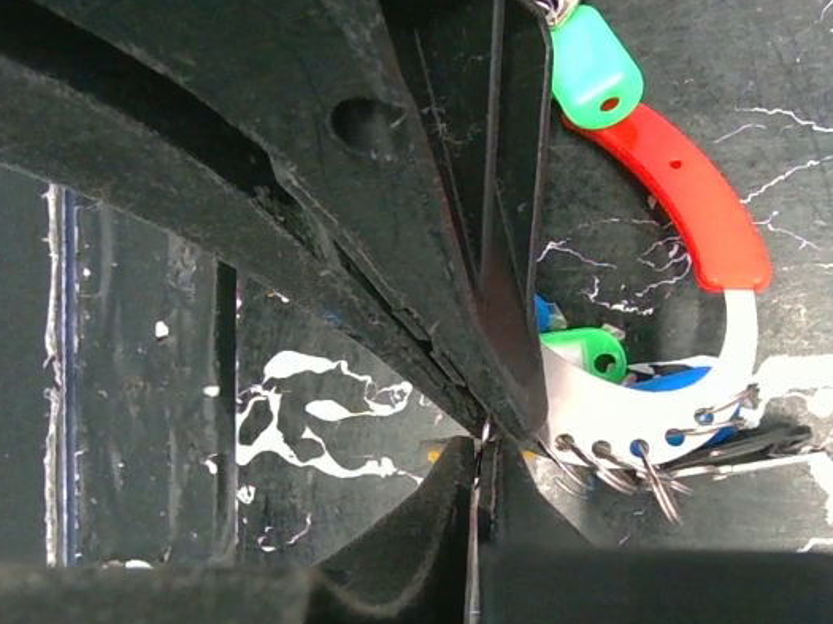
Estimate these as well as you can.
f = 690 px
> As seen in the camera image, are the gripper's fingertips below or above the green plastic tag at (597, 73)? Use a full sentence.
The gripper's fingertips appear below the green plastic tag at (597, 73) in the camera image.
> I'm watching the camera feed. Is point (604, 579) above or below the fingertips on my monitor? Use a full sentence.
In the photo, point (604, 579) is below the fingertips.
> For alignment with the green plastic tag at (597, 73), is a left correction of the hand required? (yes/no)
No.
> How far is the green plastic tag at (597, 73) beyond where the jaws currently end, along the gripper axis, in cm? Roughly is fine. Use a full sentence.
Along where the gripper points, the separation between its tips and the green plastic tag at (597, 73) is 8 centimeters.
